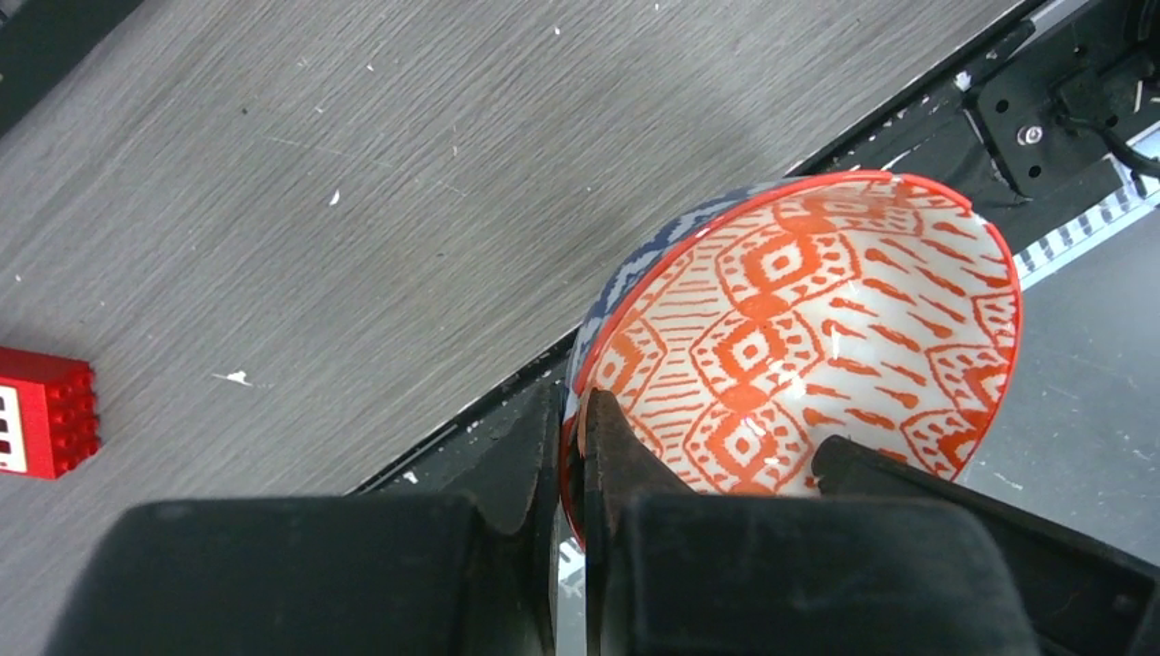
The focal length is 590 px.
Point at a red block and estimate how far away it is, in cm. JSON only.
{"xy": [49, 440], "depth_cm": 33.0}
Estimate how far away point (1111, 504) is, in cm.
38.2
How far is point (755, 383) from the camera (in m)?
0.18
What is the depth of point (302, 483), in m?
0.38
